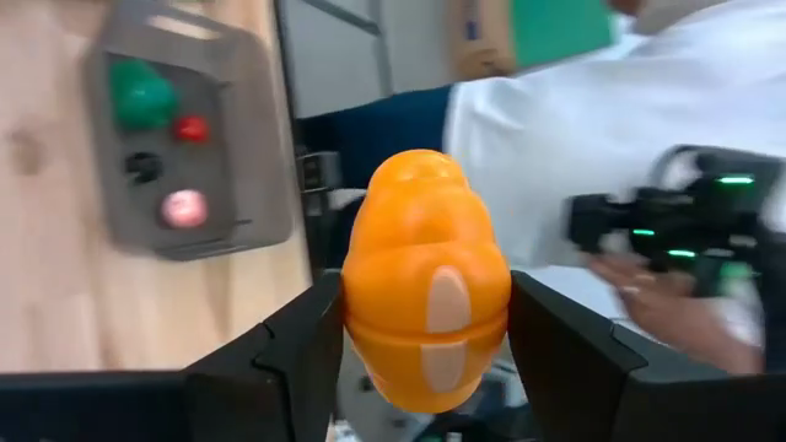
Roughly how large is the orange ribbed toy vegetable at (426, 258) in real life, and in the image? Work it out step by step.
Real size ≈ 6.7 cm
Edge pixels: (426, 151), (426, 411)
Apparent size = 411 − 151 = 260 px
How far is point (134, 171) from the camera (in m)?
0.346
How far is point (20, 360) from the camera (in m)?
0.276
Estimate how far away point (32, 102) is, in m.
0.298
